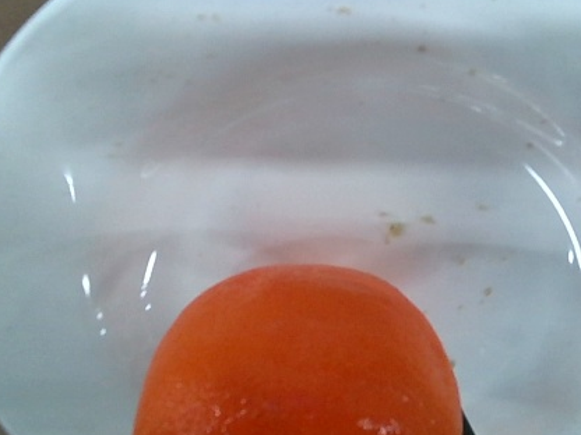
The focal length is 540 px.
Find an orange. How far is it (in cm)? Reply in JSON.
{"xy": [299, 417], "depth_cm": 10.4}
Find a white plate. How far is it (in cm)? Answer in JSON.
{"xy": [432, 89], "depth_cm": 13.9}
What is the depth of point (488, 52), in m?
0.13
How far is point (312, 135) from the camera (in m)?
0.15
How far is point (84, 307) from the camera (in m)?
0.16
